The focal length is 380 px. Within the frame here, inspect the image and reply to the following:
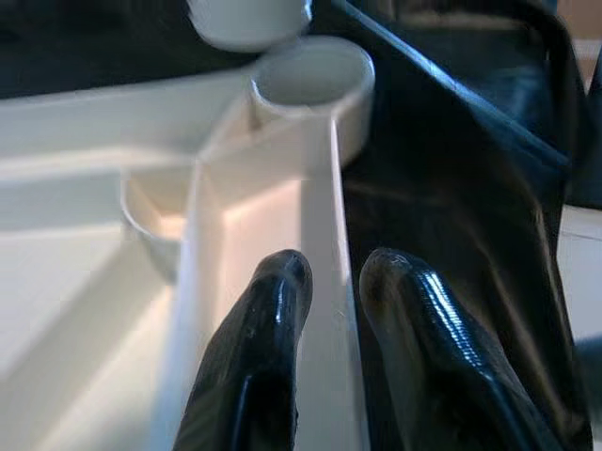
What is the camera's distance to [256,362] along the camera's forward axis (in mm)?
60

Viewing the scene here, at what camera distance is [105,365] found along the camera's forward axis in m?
0.137

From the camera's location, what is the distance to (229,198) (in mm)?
171

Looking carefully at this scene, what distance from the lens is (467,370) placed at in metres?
0.057

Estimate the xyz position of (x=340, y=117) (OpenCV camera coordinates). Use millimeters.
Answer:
(16, -47, 169)

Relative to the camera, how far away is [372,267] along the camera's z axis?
0.301 ft

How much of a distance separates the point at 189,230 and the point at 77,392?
67 millimetres

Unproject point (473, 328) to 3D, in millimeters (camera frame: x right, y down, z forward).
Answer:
(28, 17, 64)

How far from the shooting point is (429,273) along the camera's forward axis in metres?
0.077

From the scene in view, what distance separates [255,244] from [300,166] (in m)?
0.042

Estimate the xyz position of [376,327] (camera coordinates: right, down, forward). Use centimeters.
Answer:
(1.7, 2.3, 8.7)

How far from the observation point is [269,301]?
72mm

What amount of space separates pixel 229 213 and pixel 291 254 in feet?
0.265

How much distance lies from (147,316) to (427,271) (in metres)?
0.114

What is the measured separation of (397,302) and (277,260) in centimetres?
3.0

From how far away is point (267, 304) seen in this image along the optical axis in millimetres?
71

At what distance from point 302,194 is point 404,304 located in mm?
105

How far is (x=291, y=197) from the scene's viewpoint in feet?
0.561
